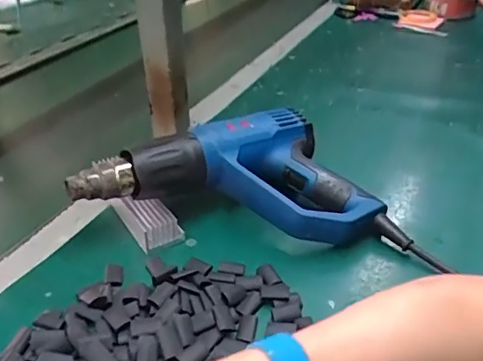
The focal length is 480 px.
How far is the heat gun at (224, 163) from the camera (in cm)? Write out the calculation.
Edge pixels: (65, 180), (413, 241)
True span ≈ 38.1 cm
Apparent span = √((413 - 65)² + (241 - 180)²) = 353 px
Distance from the camera = focal length · true span / apparent span = 480 · 38.1 / 353 = 51.8 cm
